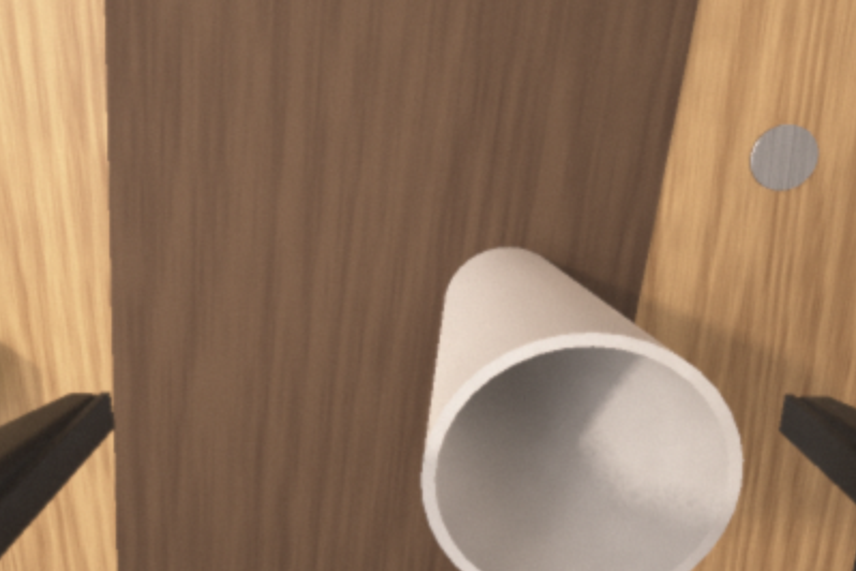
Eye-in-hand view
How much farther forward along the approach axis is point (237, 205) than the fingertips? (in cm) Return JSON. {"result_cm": 14.0}
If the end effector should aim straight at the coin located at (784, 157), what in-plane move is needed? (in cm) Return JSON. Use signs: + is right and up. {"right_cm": 13.5, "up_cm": 2.5}
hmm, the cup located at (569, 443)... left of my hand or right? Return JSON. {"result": "right"}
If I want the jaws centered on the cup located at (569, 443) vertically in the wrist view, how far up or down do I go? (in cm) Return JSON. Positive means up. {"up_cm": -5.9}
